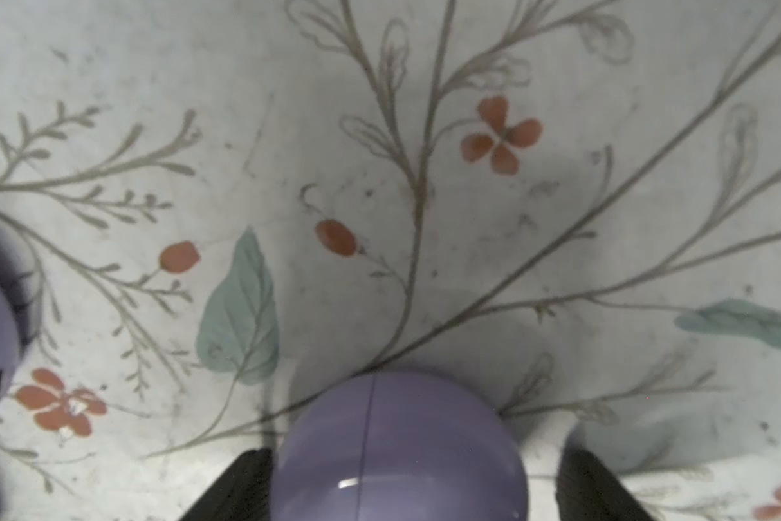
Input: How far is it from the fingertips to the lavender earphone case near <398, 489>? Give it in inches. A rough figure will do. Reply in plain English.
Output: The distance from the fingertips to the lavender earphone case near <398, 489> is 1in.
